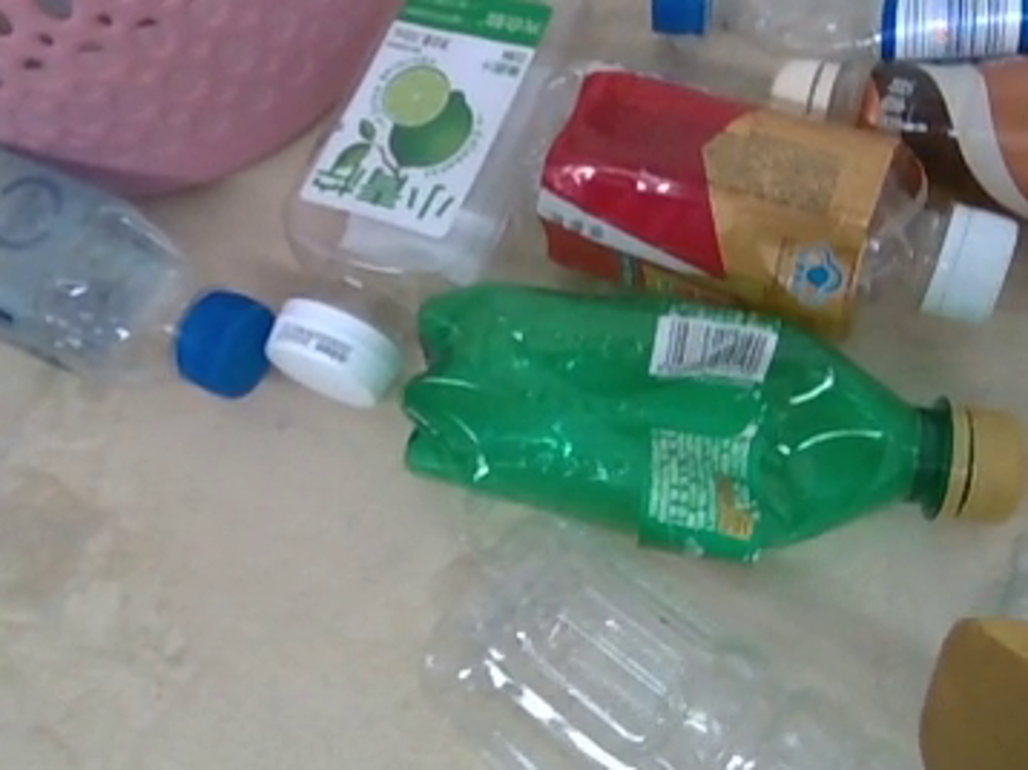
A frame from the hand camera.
Q: If the arm picks up the tan cap at x=989, y=464 and sets it down on the green bottle at x=664, y=420, is its sideways motion in the image leftward?
A: yes
Q: Cropping steadily from the right border, which object starts losing pixels first: the tan cap at x=989, y=464 or the green bottle at x=664, y=420?
A: the tan cap
Q: If held right in front of the wrist camera, which would block more of the view, the tan cap at x=989, y=464 or the green bottle at x=664, y=420?
A: the green bottle
